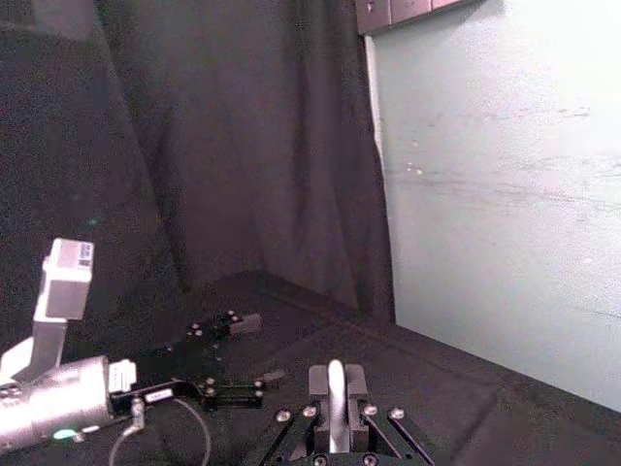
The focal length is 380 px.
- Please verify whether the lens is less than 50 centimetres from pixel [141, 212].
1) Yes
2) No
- 2
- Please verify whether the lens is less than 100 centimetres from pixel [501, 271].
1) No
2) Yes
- 2
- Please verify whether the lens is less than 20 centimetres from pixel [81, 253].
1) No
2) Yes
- 1
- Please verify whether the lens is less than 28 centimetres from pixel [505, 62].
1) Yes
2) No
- 2
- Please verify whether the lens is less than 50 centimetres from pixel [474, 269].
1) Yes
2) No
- 2
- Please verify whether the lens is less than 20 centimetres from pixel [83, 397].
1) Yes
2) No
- 2
